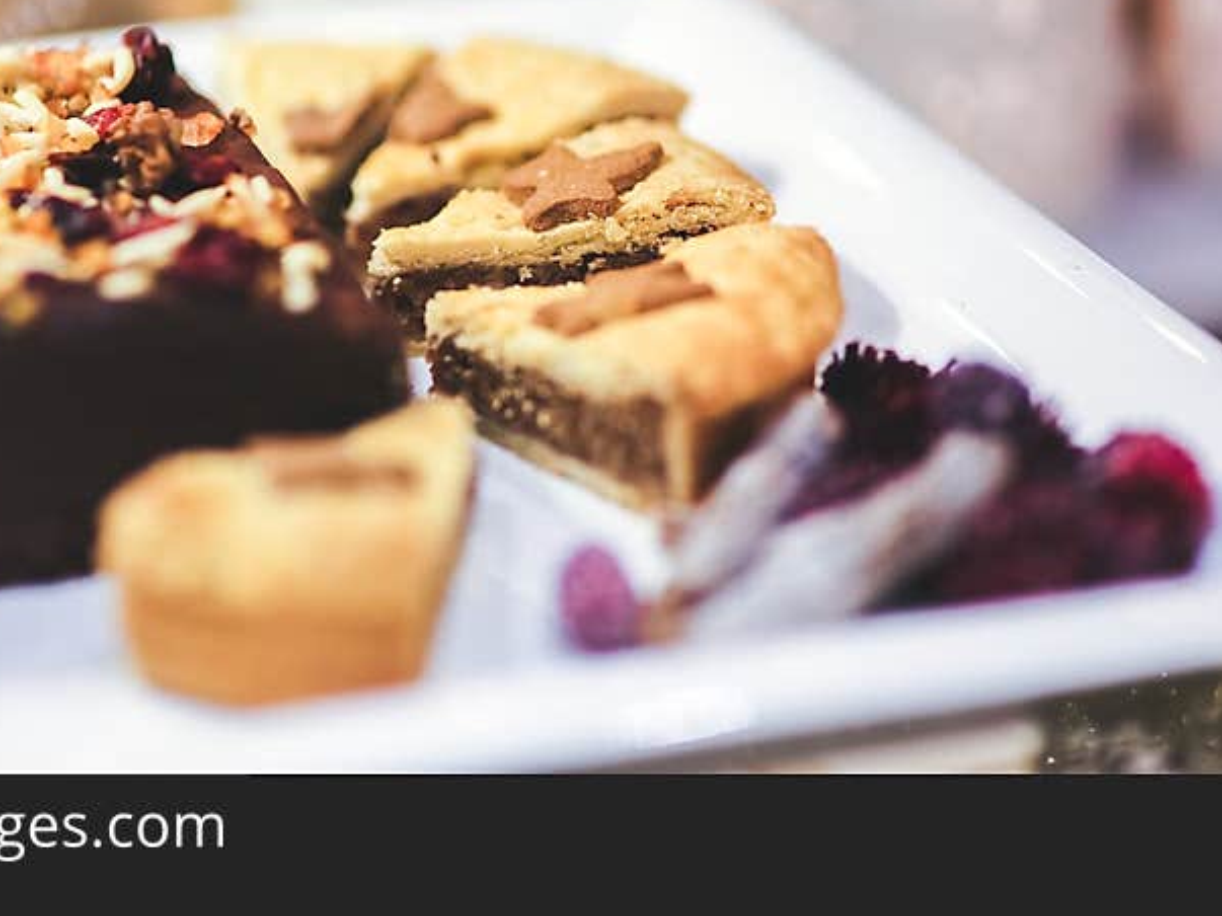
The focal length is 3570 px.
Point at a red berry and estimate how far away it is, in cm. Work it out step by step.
Position in the image: (1150, 505)
Edge pixels: (1139, 432), (1158, 572)
Size in pixels = sqrt((1158 - 1139)**2 + (572 - 432)**2) = 141 px
True size ~ 1.9 cm
Distance = focal length * true size / size in pixels = 3570 * 1.9 / 141 = 48.1 cm
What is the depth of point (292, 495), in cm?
46.7
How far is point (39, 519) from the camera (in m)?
0.50
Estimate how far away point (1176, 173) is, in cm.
73.6
